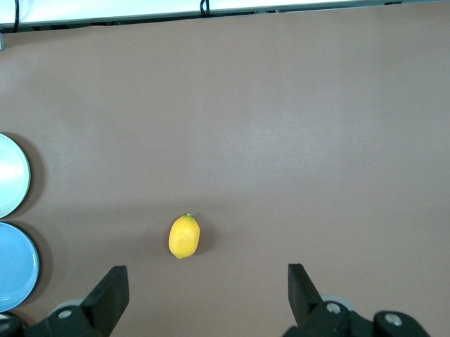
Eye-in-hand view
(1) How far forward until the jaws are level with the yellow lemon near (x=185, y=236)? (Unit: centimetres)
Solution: The yellow lemon near (x=185, y=236): 36.3 cm.
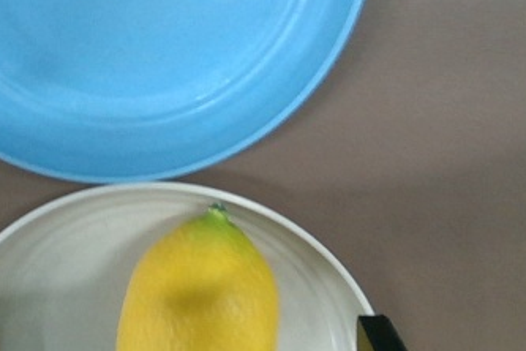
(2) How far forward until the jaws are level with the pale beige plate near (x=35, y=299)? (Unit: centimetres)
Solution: The pale beige plate near (x=35, y=299): 10.5 cm.
